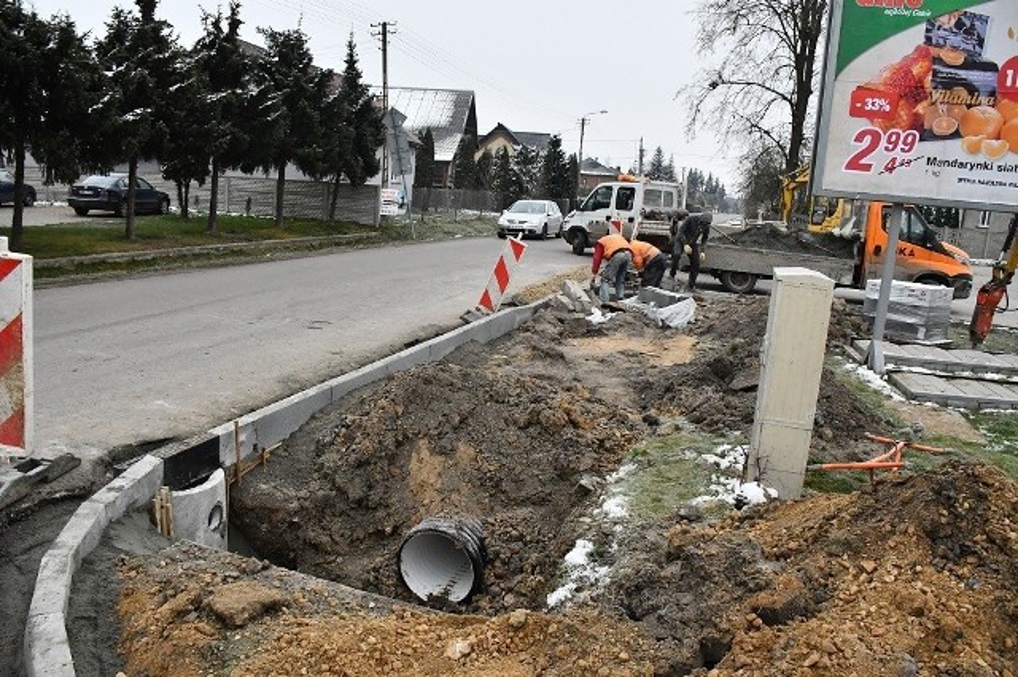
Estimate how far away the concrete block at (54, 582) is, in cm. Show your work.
Opposite edges: (64, 549), (45, 614)
Actual size ≈ 29.9 cm
Size in the image = sqrt((64 - 45)^2 + (614 - 549)^2) = 68 px
Focal length ≈ 850 px
Distance from the camera = focal length * actual size / size in the image = 850 * 29.9 / 68 = 373.8 cm
